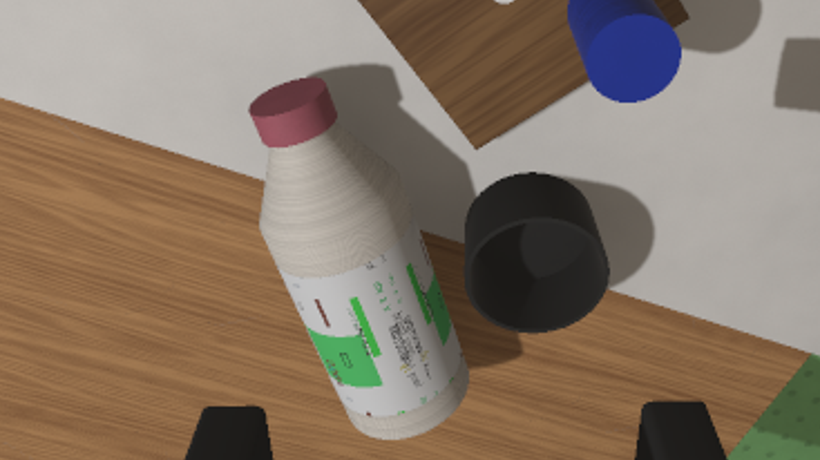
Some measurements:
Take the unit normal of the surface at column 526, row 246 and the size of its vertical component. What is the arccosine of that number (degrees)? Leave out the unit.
0
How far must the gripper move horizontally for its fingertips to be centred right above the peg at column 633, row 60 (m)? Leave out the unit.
0.058
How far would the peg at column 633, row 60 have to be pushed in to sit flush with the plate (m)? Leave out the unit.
0.048
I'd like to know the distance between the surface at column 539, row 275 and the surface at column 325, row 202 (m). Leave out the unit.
0.123
